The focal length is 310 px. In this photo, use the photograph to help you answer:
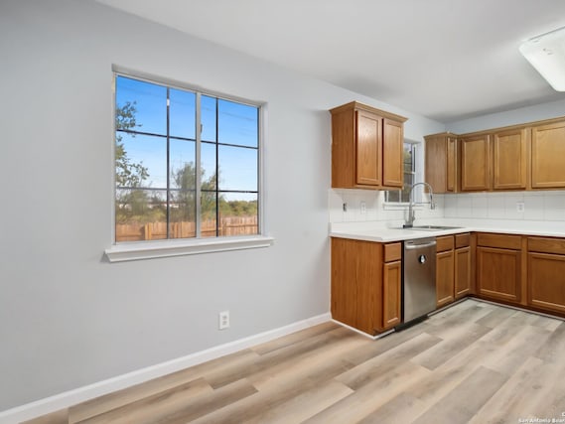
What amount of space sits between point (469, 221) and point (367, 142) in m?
2.43

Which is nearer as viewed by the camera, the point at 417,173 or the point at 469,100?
the point at 469,100

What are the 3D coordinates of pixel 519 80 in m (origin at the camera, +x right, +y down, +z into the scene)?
(2.32, -1.28, 2.97)

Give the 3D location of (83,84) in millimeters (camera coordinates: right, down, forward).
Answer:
(-1195, -765, 1858)

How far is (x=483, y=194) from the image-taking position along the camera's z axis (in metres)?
4.19

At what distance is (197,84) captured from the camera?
229 centimetres

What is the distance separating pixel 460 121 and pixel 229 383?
14.9 ft

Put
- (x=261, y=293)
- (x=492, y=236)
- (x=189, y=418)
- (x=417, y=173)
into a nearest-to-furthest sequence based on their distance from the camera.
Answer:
(x=189, y=418)
(x=261, y=293)
(x=492, y=236)
(x=417, y=173)

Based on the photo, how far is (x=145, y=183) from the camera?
2164 millimetres

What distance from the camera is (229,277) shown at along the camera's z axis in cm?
244

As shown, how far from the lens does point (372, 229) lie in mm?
3476

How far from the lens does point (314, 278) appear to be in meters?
3.00

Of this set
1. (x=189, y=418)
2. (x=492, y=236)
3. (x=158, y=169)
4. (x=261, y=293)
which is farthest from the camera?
(x=492, y=236)

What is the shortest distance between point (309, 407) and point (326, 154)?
217cm

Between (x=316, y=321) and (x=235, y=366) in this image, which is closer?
(x=235, y=366)

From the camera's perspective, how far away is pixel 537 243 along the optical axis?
10.4 feet

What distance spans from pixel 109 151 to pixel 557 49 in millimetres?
3198

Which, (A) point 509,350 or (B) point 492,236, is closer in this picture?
(A) point 509,350

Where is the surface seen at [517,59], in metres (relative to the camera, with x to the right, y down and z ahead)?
(1.97, -1.28, 2.54)

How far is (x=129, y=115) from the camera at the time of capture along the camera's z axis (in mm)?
2114

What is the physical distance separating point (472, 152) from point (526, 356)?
2626 millimetres

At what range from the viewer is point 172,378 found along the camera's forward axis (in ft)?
6.84

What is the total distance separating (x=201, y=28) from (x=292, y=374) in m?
2.51
